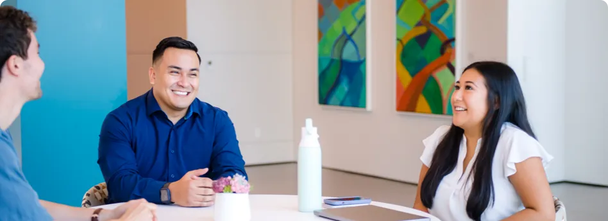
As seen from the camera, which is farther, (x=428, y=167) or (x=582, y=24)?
(x=582, y=24)

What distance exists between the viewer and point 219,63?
7.66 metres

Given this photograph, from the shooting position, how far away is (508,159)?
232cm

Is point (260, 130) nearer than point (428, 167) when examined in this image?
No

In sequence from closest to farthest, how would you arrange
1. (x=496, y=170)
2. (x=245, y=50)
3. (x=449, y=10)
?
(x=496, y=170)
(x=449, y=10)
(x=245, y=50)

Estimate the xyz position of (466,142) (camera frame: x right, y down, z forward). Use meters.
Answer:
(0.58, 0.12, 2.56)

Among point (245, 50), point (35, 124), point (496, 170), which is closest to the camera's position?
point (496, 170)

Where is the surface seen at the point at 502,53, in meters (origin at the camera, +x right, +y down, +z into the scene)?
(1.58, -0.45, 5.69)

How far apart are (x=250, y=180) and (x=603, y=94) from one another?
3.25 meters

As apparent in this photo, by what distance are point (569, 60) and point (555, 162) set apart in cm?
90

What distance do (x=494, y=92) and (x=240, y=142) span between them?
18.3 ft

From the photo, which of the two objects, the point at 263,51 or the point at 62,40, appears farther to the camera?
the point at 263,51

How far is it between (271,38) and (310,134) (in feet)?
19.8

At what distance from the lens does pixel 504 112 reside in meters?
2.44

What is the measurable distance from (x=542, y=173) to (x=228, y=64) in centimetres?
568

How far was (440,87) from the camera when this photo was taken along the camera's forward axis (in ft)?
20.2

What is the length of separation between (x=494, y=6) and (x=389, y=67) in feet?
4.25

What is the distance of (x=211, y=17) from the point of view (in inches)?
299

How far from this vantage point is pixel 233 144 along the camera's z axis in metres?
2.78

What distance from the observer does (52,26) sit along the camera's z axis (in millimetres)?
4148

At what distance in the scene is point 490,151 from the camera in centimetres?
240

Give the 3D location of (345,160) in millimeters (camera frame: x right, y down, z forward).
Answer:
(428, 514, 7402)

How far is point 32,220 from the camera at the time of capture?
5.23ft
